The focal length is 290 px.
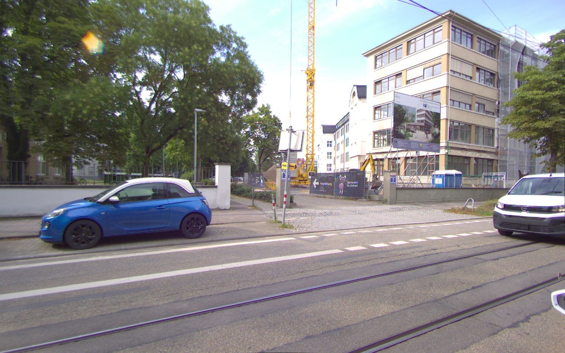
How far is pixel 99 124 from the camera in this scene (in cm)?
1529

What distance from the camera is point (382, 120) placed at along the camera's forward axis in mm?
43661

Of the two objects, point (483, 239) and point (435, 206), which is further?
point (435, 206)

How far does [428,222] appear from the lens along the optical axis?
10.7 metres

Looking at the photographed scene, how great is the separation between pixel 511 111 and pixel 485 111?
21794 millimetres

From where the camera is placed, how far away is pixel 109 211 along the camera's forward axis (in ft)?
20.9

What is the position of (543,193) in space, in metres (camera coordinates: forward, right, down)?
(8.16, 7.29, 0.40)

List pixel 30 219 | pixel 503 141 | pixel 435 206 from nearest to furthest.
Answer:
pixel 30 219, pixel 435 206, pixel 503 141

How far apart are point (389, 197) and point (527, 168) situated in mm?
44608

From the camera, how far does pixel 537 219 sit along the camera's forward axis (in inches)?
307

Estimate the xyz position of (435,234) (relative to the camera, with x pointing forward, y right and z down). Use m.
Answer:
(7.98, 4.15, 1.48)

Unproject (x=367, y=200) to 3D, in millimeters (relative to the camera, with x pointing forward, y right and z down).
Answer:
(18122, 5202, 1308)

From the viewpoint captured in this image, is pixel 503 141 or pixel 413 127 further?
pixel 503 141

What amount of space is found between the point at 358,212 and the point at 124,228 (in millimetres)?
9634

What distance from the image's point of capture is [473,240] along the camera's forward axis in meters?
7.25

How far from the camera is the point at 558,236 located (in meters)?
7.94

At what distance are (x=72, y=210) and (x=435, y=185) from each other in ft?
66.9

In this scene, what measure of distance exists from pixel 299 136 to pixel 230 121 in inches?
696

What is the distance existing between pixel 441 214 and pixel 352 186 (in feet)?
24.6

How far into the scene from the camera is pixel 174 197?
7145 mm

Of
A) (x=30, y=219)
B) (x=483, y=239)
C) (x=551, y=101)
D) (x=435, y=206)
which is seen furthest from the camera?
(x=551, y=101)

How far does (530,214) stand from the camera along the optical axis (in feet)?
25.9

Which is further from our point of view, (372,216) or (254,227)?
(372,216)
